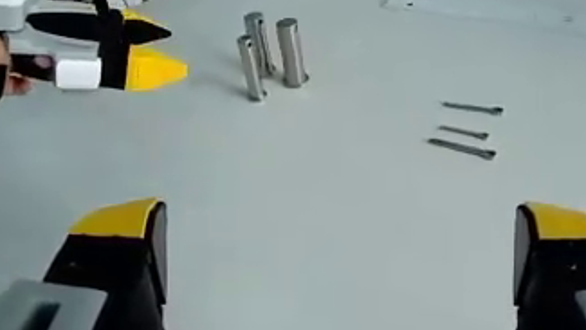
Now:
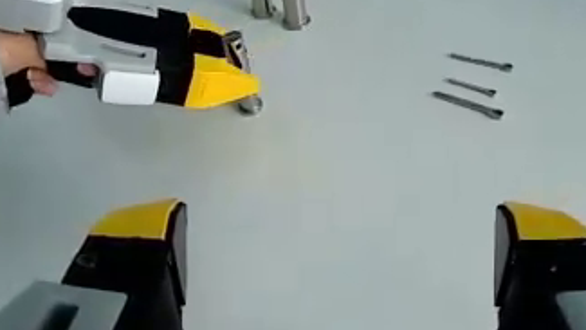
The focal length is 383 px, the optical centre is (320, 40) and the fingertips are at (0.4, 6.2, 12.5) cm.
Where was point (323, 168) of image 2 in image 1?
[325, 214]
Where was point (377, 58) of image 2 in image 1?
[373, 111]
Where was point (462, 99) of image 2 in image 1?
[456, 143]
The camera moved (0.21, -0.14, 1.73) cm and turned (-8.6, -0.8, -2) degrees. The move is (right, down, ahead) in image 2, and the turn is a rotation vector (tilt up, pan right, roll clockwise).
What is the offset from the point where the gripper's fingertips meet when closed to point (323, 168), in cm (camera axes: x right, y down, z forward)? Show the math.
In image 1: (325, 214)
Lens distortion: too large to triangulate
Depth by eye ≈ 22.3 cm
Right of the camera ≈ 0.2 cm
Down from the camera ≈ 7.8 cm
From the fingertips = (right, down, depth) − fingertips = (0.2, 7.8, 22.3) − (0.4, 6.2, 12.5) = (-0.2, 1.6, 9.8) cm
Between the fingers? no
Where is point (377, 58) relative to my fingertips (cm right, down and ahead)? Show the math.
In image 1: (373, 111)
Lens distortion: small
Corrected for the turn = (373, 111) rotated by (8.6, 0.8, 2) degrees = (376, 55)
Disparity in y = 55 − 58 = -3 px, too small to triangulate
Depth by eye ≈ 30.6 cm
Right of the camera = (x − centre x) × depth / focal length = (377 − 320) × 30.6 / 383 = 4.6 cm
Down from the camera = (y − centre y) × depth / focal length = (58 − 40) × 30.6 / 383 = 1.4 cm
From the fingertips = (right, down, depth) − fingertips = (4.6, 1.4, 30.6) − (0.4, 6.2, 12.5) = (4.2, -4.8, 18.1) cm
Between the fingers? no
